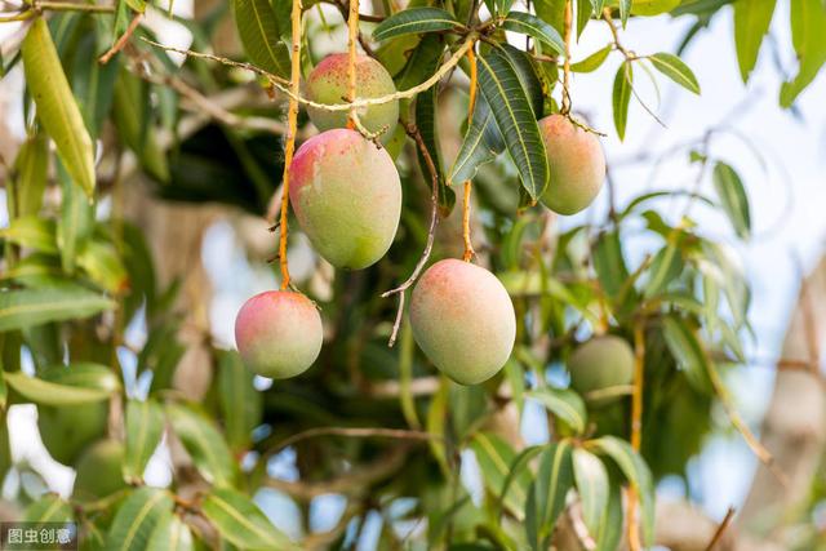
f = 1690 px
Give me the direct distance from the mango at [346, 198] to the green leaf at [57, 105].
about 0.49 m
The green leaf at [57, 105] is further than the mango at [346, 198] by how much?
about 0.39 m
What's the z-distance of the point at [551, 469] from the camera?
about 1.72 m
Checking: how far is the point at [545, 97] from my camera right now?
about 1.35 m
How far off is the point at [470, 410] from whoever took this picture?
about 2.01 m
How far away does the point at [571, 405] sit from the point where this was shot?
about 1.84 m
